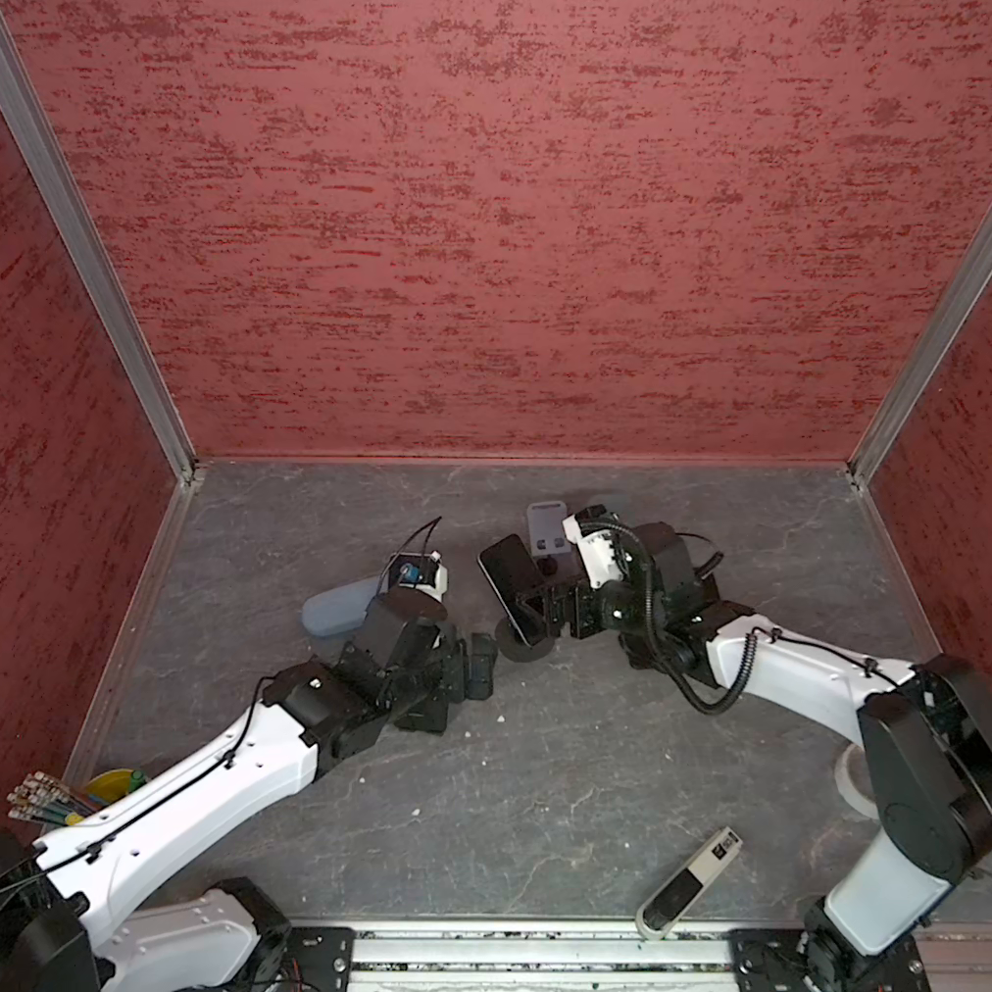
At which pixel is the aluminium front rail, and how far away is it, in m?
(221, 970), 0.613 m
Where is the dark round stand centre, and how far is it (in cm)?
(509, 639), 97.8 cm
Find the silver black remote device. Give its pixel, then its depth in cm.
(661, 917), 74.1 cm
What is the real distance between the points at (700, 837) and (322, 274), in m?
0.880
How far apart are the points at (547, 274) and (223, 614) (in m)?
0.671
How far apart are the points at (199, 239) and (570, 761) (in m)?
0.843
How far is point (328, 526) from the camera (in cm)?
115.1
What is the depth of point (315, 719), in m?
0.551
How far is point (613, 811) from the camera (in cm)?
86.7
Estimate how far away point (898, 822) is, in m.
0.501
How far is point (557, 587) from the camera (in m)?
0.809
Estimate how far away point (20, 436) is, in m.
0.842
